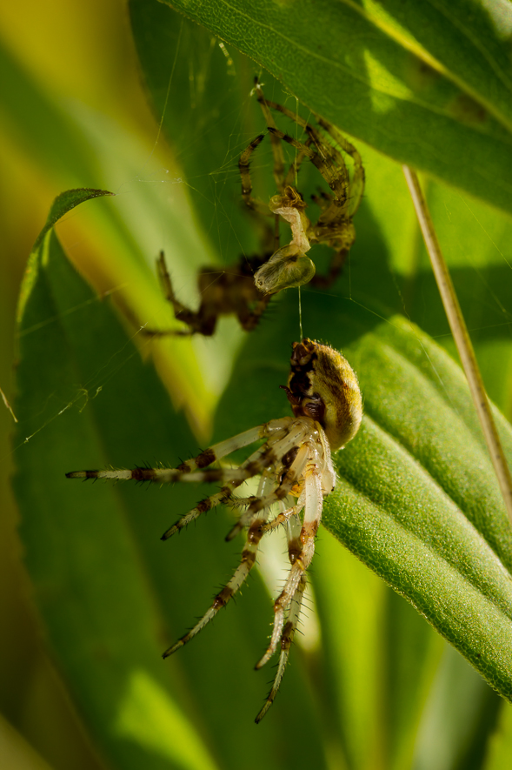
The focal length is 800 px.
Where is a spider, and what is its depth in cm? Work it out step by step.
Pixel: (277, 485)
Edges: (256, 722), (324, 346)
Span in pixels = sqrt((324 - 256)^2 + (722 - 346)^2) = 382 px
Physical span ≈ 2.5 cm
Depth = focal length * physical span / span in pixels = 800 * 2.5 / 382 = 5.2 cm
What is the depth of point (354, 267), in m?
0.060
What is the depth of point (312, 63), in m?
0.044
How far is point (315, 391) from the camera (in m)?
0.052
